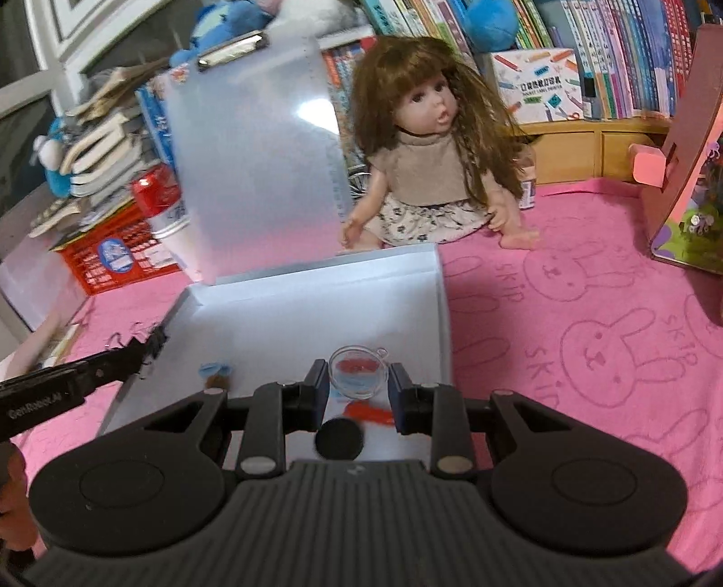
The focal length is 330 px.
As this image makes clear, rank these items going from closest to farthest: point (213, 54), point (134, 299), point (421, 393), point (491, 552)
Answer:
1. point (491, 552)
2. point (421, 393)
3. point (213, 54)
4. point (134, 299)

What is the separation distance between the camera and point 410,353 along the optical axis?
0.252 meters

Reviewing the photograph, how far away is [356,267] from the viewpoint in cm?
32.9

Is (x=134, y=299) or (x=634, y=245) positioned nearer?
(x=634, y=245)

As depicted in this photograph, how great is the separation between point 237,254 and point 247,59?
0.260m

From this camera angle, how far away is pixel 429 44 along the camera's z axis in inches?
9.75

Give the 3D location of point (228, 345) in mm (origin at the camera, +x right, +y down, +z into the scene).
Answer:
(-129, 58, 317)

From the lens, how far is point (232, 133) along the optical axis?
1.255ft

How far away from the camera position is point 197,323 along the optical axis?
1.191 ft

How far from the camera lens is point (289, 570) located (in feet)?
0.106

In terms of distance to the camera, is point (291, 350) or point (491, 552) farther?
point (291, 350)

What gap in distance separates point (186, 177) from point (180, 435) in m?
0.426

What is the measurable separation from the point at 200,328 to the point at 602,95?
585 mm

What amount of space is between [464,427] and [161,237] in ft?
1.501

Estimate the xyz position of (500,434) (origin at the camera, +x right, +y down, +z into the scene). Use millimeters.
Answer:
(35, 36, 72)

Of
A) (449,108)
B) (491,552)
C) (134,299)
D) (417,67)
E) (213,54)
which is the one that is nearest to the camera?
(491,552)

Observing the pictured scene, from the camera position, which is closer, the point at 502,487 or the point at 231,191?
the point at 502,487

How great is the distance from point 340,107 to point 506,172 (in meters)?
0.208

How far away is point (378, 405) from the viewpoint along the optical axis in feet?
0.734

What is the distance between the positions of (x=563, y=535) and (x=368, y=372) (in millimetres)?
214

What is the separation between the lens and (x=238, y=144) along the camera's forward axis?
38.7 centimetres

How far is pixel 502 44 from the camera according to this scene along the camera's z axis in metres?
0.296

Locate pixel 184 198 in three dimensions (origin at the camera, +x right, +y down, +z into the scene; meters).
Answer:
(-0.234, -0.120, 0.402)
